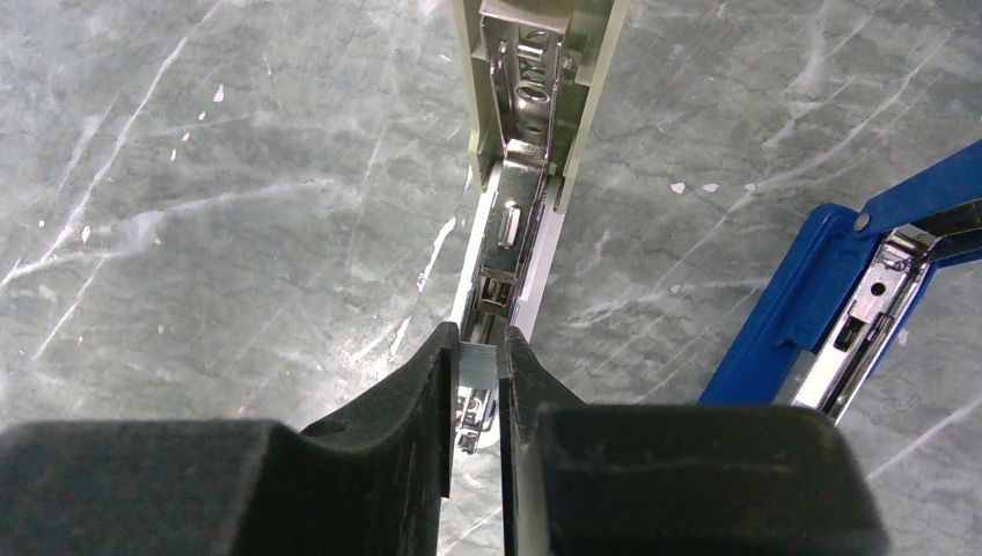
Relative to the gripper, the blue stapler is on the right.
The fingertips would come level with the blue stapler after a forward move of 0.6 inches.
